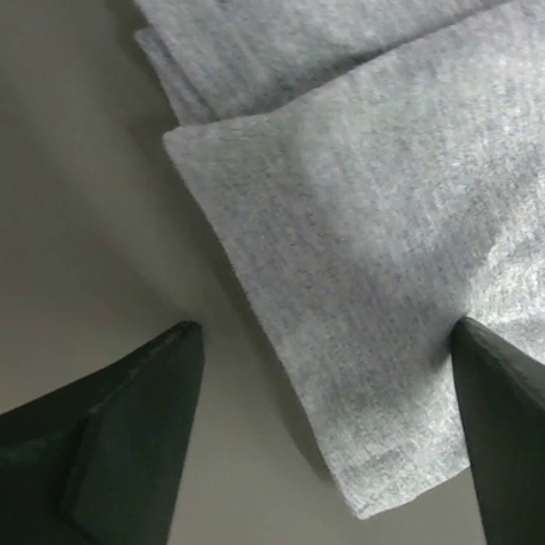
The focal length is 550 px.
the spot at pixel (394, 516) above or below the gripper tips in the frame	below
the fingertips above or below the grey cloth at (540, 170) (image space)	below
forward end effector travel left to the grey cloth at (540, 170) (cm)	2.3
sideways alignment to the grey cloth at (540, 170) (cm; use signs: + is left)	-5.3
